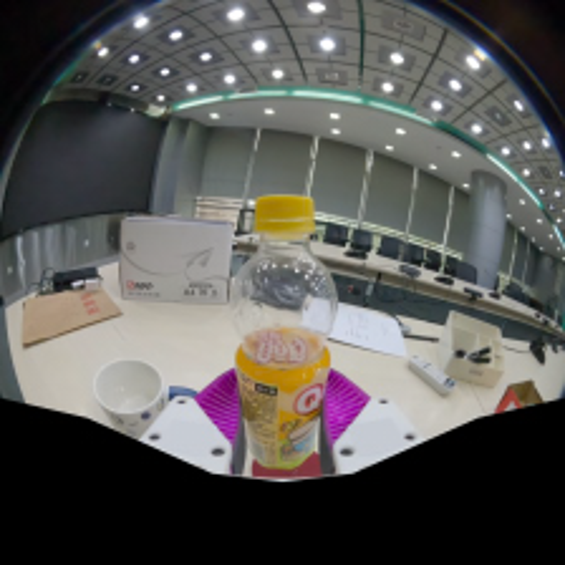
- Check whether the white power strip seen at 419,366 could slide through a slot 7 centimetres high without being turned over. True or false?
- True.
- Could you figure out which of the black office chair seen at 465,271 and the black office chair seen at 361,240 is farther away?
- The black office chair seen at 361,240.
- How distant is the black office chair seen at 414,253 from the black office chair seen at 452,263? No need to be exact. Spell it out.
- One hundred sixty-three centimetres.
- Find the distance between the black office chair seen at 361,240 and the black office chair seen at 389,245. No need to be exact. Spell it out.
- Sixty-nine centimetres.
